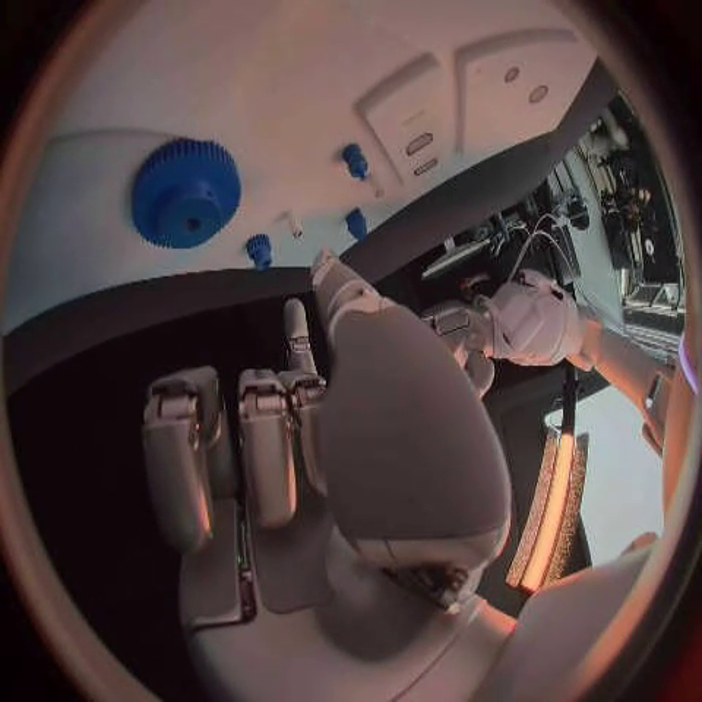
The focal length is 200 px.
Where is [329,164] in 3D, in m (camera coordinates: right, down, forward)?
(-0.011, -0.112, 0.123)

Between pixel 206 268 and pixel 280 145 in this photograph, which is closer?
pixel 280 145

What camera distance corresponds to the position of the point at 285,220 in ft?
0.532

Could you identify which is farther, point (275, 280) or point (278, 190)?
point (275, 280)

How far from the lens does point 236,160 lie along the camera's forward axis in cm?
8.3

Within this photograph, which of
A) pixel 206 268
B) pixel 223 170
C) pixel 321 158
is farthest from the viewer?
pixel 206 268

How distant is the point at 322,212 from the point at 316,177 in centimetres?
5.0

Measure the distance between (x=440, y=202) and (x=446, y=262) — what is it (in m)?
1.294

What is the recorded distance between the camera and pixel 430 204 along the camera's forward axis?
0.262 meters

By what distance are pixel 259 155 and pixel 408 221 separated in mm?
278

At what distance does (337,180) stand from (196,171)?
0.370ft

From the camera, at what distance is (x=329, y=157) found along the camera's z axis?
11.6 centimetres

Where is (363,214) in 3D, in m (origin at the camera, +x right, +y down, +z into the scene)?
(0.023, -0.134, 0.218)

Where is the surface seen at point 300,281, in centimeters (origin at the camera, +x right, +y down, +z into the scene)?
(-8.1, -10.2, 34.7)

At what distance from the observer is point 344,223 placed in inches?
8.66

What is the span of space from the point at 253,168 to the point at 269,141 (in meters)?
0.019

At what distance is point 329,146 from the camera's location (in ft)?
0.351

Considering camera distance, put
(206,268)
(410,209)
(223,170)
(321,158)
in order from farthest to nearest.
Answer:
(410,209)
(206,268)
(321,158)
(223,170)

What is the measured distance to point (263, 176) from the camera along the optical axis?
10.5cm

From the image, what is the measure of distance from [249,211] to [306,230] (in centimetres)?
7.8

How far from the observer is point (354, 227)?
20.8 cm

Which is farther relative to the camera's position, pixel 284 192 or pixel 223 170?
pixel 284 192

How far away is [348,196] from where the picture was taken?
6.82 inches
